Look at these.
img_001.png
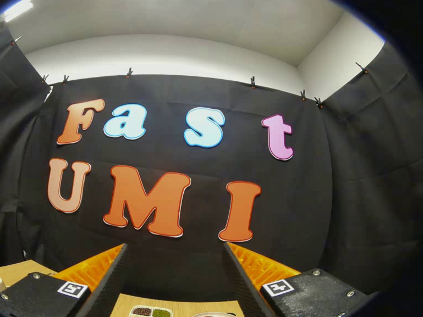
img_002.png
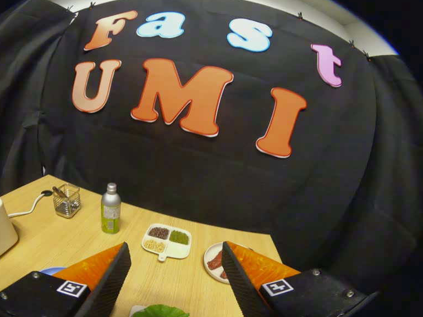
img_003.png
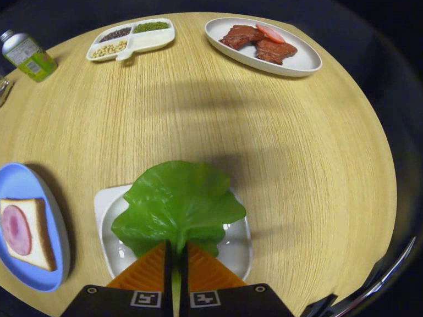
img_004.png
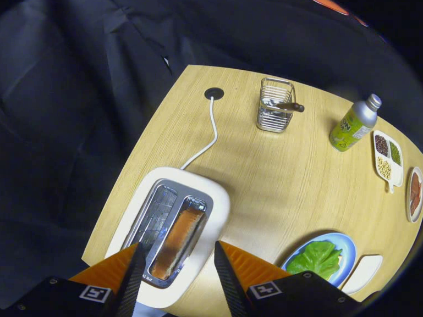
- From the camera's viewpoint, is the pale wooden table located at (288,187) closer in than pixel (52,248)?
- Yep.
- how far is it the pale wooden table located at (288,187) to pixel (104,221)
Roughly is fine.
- The vector from the pale wooden table located at (288,187) to pixel (104,221) has a length of 47 centimeters.
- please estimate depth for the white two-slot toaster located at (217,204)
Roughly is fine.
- The distance from the camera to the white two-slot toaster located at (217,204) is 21 centimeters.
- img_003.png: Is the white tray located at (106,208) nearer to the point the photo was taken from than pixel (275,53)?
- Yep.
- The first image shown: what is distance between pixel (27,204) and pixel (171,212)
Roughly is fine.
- distance from pixel (27,204) to pixel (171,212) is roughly 95 centimeters
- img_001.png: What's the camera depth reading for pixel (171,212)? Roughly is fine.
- The depth of pixel (171,212) is 72 centimeters.
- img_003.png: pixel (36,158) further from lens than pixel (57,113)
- Nope.
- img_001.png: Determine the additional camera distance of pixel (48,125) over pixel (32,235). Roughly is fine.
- The depth of pixel (48,125) exceeds that of pixel (32,235) by 25 centimeters.
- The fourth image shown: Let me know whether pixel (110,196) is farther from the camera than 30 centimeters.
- Yep.
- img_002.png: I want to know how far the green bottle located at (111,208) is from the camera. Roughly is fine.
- The z-distance from the camera to the green bottle located at (111,208) is 46 centimeters.
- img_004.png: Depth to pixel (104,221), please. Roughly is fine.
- Looking through the camera, pixel (104,221) is about 39 centimeters away.
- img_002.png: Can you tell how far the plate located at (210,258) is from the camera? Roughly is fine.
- The plate located at (210,258) is at a depth of 49 centimeters.
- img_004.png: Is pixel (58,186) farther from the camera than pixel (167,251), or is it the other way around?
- For pixel (58,186) versus pixel (167,251), the deeper object is pixel (58,186).
